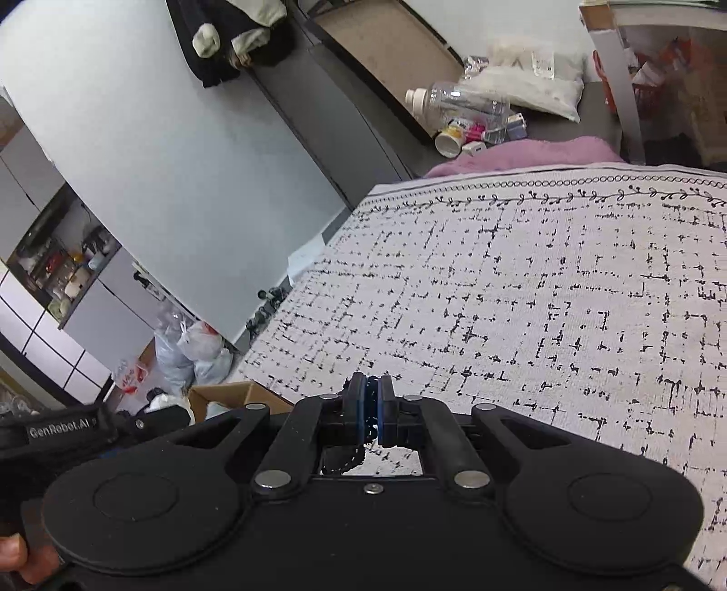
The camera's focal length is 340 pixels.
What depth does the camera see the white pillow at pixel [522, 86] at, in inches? 22.9in.
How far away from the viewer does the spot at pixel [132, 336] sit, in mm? 2031mm.
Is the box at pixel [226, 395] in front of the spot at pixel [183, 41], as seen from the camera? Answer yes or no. Yes.
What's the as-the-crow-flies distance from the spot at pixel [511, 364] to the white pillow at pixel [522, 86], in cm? 63.4cm.
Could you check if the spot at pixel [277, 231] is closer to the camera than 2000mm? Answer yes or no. Yes.
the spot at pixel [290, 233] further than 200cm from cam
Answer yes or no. No.
